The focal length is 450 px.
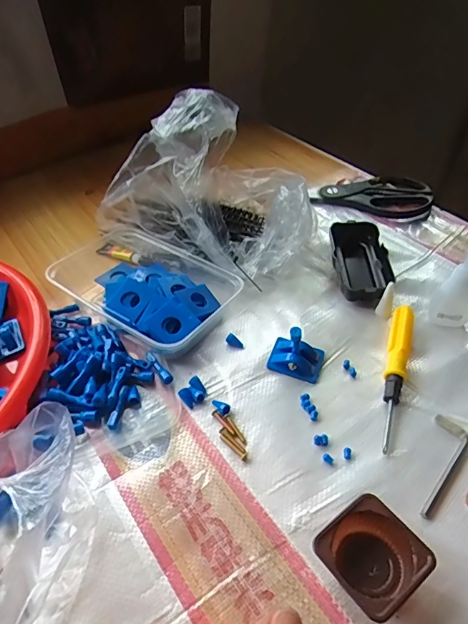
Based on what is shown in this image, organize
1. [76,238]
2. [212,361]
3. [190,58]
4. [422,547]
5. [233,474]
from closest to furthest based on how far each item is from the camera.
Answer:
[422,547], [233,474], [212,361], [76,238], [190,58]

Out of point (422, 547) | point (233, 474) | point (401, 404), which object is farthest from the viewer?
point (401, 404)

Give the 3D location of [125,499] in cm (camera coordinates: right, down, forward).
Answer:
(-7.7, 13.3, 31.8)

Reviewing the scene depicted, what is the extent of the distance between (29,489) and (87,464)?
90mm

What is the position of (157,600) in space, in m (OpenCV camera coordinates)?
(-0.047, 0.175, 0.273)

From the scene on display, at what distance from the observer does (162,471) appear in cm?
33.1

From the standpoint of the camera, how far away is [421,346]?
16.43 inches

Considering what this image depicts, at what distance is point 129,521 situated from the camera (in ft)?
1.01

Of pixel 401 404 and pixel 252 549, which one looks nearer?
pixel 252 549

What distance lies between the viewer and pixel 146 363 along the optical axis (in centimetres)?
39.2

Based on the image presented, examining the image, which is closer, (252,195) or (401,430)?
(401,430)

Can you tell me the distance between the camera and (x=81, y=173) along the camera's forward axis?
67.5cm

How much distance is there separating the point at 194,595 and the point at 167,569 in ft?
0.08

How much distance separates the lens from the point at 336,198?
1.891ft

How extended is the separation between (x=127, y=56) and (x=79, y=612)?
2.335ft

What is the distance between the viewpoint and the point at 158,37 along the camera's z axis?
683mm

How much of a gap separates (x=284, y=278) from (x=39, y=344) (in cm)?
24.2

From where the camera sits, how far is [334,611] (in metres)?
0.26

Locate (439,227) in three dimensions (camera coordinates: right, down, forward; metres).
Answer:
(0.252, -0.103, 0.553)

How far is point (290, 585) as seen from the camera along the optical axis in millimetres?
275

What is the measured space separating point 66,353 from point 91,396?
55mm

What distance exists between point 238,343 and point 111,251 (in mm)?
202

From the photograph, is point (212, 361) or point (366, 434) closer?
point (366, 434)
